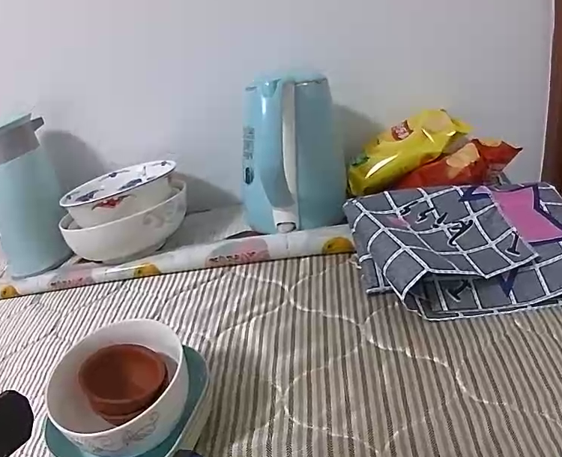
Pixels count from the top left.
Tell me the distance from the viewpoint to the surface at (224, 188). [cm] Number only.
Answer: 75.1
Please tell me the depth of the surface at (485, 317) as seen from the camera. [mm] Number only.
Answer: 419
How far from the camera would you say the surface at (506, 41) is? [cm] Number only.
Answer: 62.2
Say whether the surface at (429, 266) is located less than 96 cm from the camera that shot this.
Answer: Yes.
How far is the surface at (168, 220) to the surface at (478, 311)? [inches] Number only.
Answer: 15.9
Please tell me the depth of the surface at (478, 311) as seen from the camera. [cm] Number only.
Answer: 42.3
